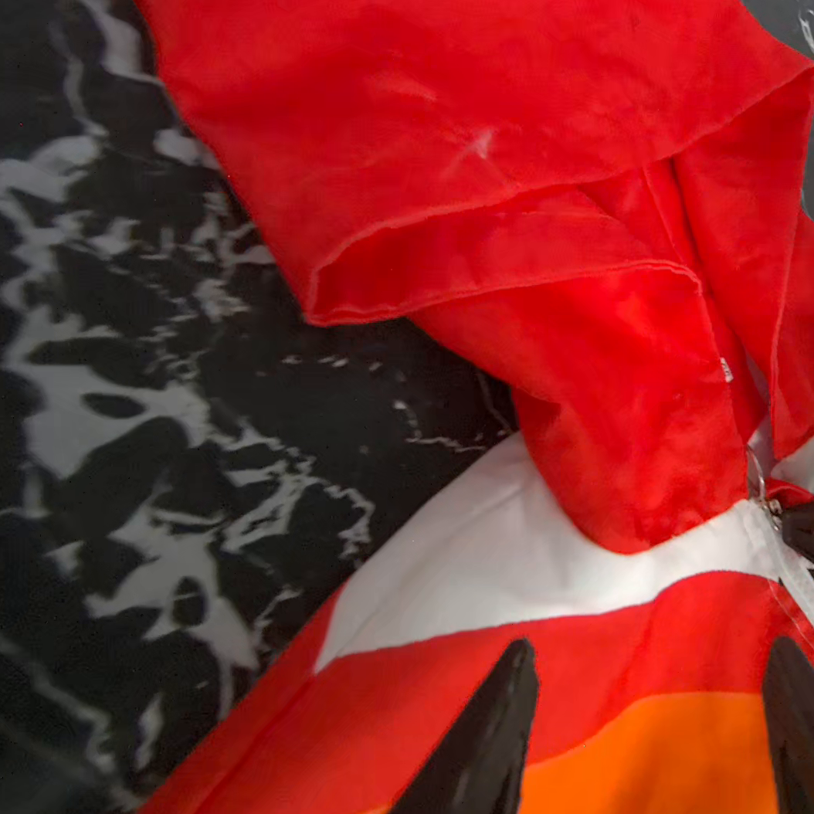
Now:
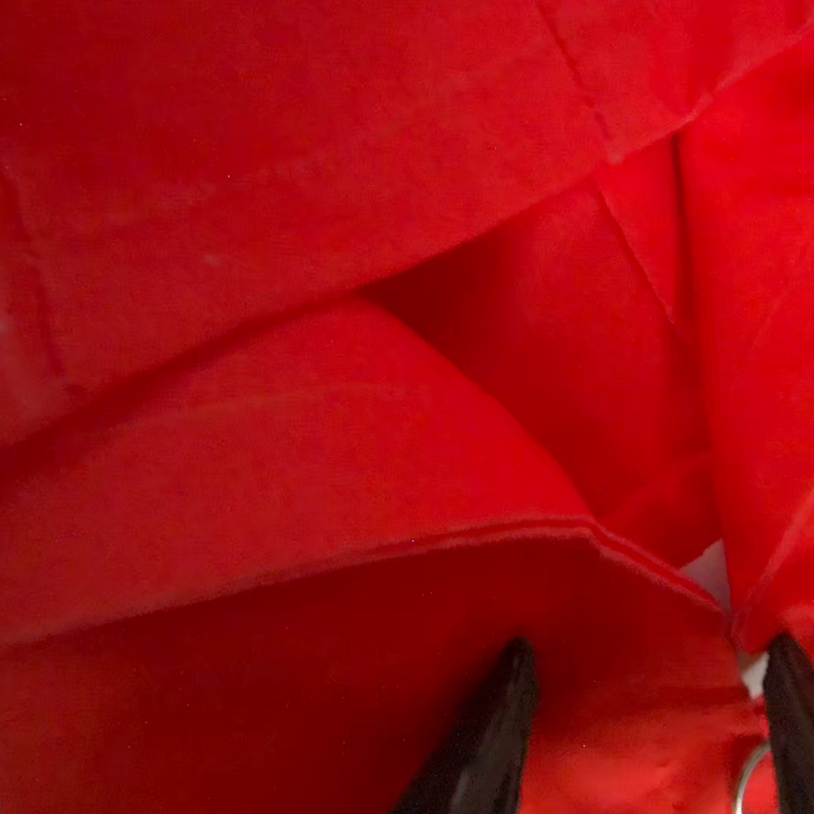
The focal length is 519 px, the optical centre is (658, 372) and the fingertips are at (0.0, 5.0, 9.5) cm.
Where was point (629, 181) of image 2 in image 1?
[654, 176]
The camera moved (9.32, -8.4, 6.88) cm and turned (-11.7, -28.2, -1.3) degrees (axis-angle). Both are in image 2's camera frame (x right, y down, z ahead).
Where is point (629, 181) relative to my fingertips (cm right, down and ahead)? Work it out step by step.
Match in image 1: (654, 176)
Lens distortion: small
Corrected for the turn = (654, 176) rotated by (11.7, 28.2, 1.3) degrees = (957, 4)
Disparity in x = 957 - 629 = 328 px
Pixels from centre = 957 - 658 = 299 px
Depth = (focal length * move right - pixels from centre * move ahead) / disparity = (519 * 9.32 - 299 * 6.88) / 328 = (4837.08 - 2057.12) / 328 = 2779.96 / 328 = 8.5 cm
Right of the camera ≈ -0.5 cm
Down from the camera ≈ -2.9 cm
Offset = (right, down, depth) - fingertips = (-0.5, -2.9, 8.5) - (0.0, 5.0, 9.5) = (-0.5, -7.9, -1.0) cm
Between the fingers? no
